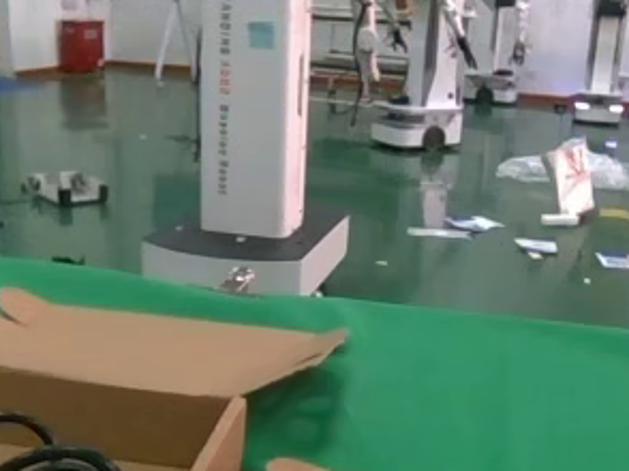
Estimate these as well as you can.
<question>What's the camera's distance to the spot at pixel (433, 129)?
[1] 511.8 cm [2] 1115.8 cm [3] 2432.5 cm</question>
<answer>[1]</answer>
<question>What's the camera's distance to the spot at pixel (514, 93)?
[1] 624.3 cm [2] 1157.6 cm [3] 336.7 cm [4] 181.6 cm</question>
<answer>[1]</answer>
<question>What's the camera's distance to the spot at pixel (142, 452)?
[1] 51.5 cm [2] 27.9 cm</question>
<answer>[1]</answer>
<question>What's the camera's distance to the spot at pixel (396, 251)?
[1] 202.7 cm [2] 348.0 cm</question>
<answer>[2]</answer>
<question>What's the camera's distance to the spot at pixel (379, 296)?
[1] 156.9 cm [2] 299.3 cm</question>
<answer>[2]</answer>
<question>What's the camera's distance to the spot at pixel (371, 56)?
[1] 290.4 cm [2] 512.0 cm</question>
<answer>[2]</answer>
